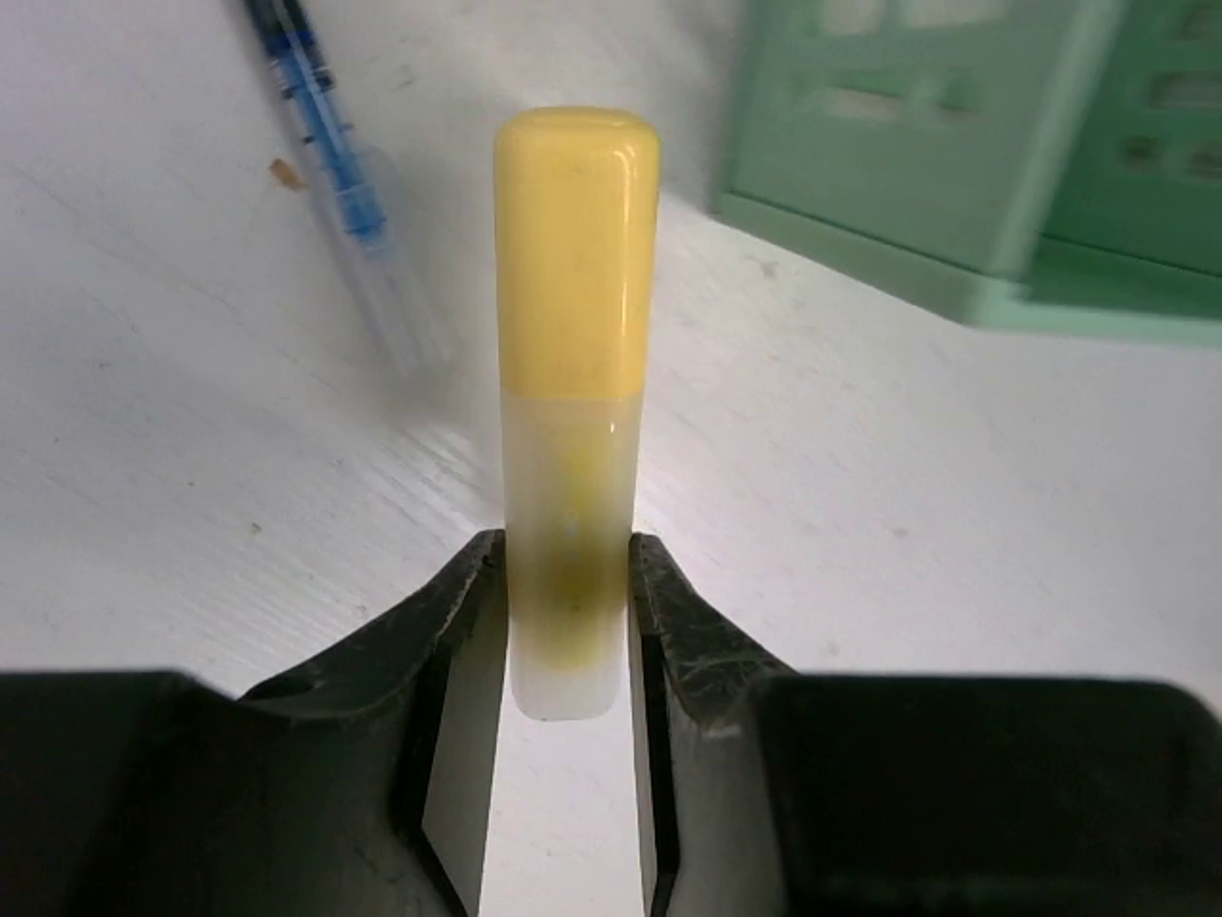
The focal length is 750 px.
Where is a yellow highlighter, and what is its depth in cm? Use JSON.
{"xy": [575, 167], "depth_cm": 10.1}
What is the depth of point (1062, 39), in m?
0.081
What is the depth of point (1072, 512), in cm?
24.6
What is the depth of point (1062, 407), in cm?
22.5
